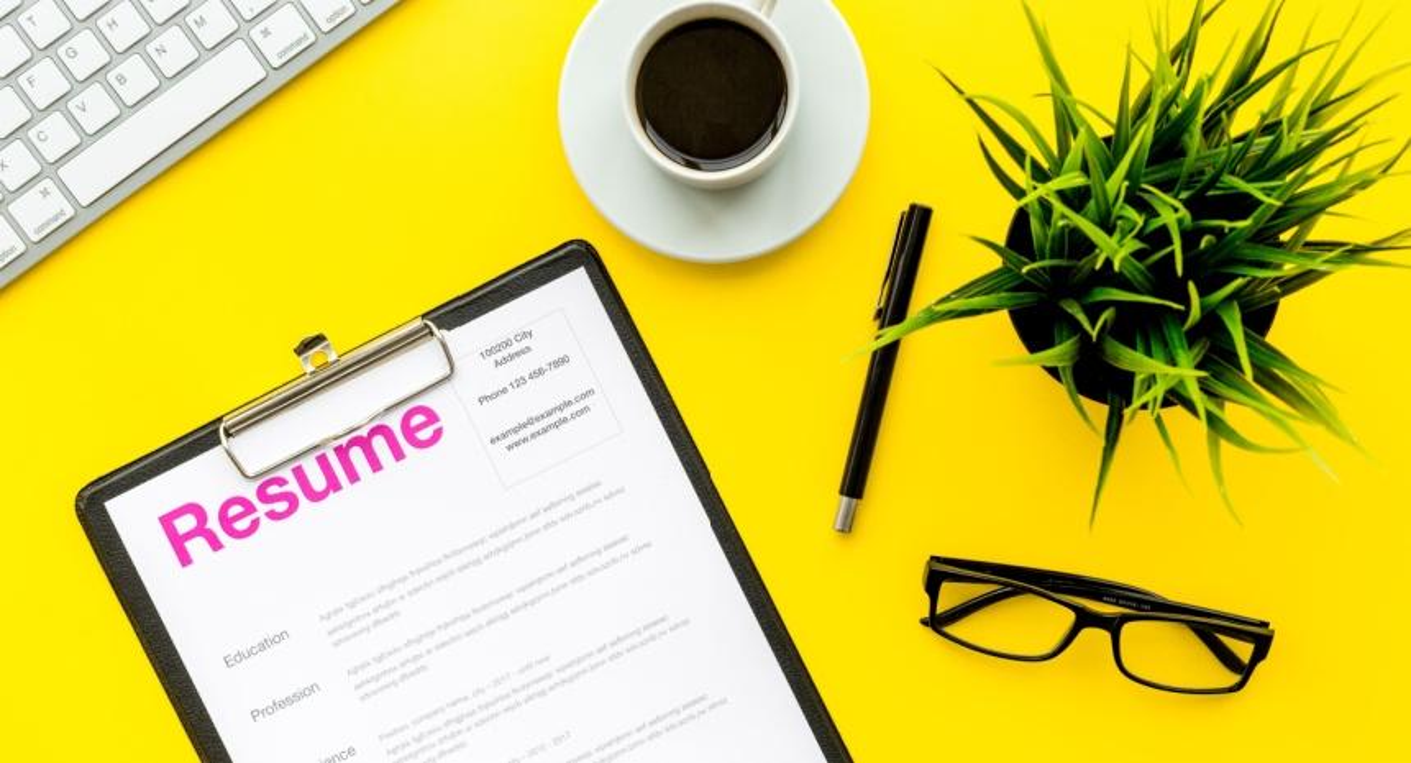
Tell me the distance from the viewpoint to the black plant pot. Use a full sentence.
The depth of the black plant pot is 56.2 centimeters.
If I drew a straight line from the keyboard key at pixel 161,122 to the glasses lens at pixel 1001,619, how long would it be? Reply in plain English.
Straight-line distance, the keyboard key at pixel 161,122 to the glasses lens at pixel 1001,619: 39.2 centimeters.
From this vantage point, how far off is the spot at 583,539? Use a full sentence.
The photo places the spot at 583,539 at a depth of 61.4 centimeters.
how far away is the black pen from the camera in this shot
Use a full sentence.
The black pen sits 61.9 centimeters from the camera.
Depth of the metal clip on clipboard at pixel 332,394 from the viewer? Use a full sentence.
Relative to the camera, the metal clip on clipboard at pixel 332,394 sits at a depth of 61.6 centimeters.
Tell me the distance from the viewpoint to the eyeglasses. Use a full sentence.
Relative to the camera, the eyeglasses sit at a depth of 63.1 centimeters.
